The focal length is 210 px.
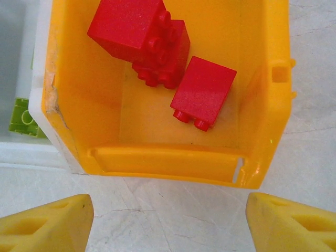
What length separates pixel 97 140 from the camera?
14.6cm

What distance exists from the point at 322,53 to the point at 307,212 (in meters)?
0.138

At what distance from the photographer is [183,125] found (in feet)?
0.555

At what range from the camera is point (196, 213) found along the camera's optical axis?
0.537 ft

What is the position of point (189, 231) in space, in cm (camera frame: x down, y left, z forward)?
(8.4, -1.8, 16.4)

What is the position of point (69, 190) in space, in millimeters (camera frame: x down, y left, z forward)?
(60, 89, 191)

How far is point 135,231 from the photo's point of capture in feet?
0.568

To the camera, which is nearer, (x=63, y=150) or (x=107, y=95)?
(x=63, y=150)

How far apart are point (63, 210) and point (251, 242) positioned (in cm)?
14.0

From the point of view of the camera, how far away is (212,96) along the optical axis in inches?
5.27

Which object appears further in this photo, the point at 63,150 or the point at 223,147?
the point at 223,147

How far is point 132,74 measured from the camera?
0.600 feet

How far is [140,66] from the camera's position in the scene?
14.3 centimetres

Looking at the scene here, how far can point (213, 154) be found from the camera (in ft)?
0.402

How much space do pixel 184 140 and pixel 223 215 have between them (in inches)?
2.54

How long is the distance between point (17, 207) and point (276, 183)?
0.237m

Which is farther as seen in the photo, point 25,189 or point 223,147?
point 25,189

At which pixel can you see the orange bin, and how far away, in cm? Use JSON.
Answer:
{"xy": [262, 78], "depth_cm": 9.3}
